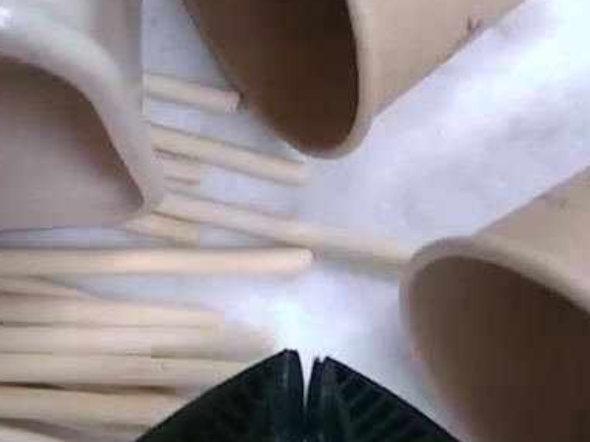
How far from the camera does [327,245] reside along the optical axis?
15.8 centimetres

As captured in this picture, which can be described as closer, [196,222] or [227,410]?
[227,410]

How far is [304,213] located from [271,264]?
0.056ft

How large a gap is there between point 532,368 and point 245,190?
0.08 metres

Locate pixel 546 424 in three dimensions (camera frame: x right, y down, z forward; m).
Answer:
(0.055, 0.044, 0.146)

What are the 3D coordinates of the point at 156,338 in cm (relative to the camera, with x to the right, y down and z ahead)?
(-3.0, 2.5, 15.1)

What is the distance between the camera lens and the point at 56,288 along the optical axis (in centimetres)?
15.3

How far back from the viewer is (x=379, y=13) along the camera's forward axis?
4.20 inches

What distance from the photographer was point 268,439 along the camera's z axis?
0.11 meters

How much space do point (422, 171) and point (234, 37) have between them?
0.179ft

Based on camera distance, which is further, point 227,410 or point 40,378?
point 40,378

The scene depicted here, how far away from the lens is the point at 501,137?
172 millimetres

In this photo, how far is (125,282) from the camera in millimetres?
159

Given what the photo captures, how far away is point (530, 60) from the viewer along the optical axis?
0.18 m

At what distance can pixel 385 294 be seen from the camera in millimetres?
160

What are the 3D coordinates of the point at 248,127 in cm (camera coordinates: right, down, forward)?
(-1.1, -2.2, 16.9)

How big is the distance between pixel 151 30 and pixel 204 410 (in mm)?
98

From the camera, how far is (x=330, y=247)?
0.519 feet

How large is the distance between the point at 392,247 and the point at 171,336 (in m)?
0.05

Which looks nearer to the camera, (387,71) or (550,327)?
(387,71)

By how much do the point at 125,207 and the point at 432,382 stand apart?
7.5 cm
